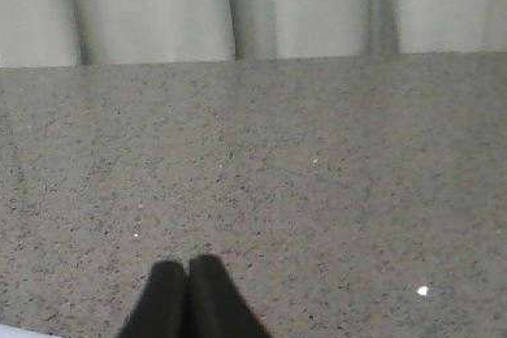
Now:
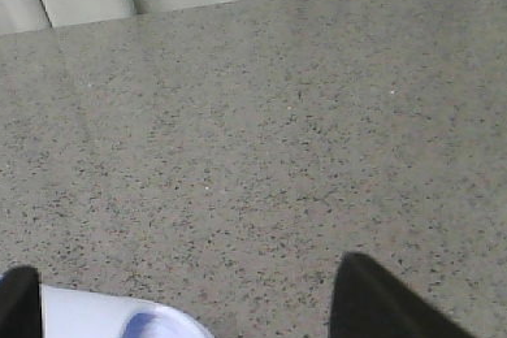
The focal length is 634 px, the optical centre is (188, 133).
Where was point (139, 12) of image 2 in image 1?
[85, 62]
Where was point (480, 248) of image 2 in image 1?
[383, 310]
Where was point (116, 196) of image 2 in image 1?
[45, 237]
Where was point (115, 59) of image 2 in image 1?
[57, 104]
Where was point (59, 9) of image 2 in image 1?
[6, 51]
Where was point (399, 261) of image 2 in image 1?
[310, 317]
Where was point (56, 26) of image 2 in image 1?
[1, 67]
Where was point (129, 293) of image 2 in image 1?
[49, 331]
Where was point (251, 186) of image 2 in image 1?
[179, 237]
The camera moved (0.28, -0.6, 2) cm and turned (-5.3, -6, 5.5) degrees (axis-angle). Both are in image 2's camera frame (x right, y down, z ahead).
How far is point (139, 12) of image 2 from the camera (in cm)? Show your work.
Same point in image 1: (85, 62)
Lens distortion: small
Without the rotation = (85, 62) rotated by (5.3, 6, -5.5) degrees = (142, 10)
Shift in x = 142 - 139 = 3 px, too small to triangulate
Depth: about 68.4 cm
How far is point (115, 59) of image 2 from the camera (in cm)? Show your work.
Same point in image 1: (57, 104)
Lens distortion: small
Without the rotation = (57, 104) rotated by (5.3, 6, -5.5) degrees = (119, 55)
Shift in x = 119 - 115 = 4 px, too small to triangulate
Depth: about 59.4 cm
